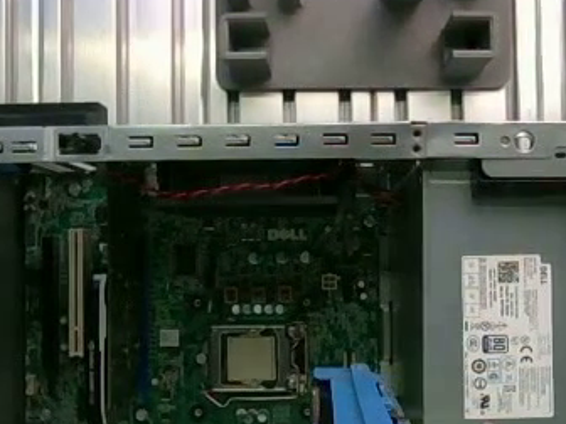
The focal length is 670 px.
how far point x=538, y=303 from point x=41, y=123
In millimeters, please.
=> 251
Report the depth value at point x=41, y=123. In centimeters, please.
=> 32.7
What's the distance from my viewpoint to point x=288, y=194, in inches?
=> 12.3
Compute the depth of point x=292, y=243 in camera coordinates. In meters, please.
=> 0.456
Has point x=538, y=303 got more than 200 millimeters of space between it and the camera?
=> Yes.
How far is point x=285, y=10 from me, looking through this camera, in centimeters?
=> 47.8
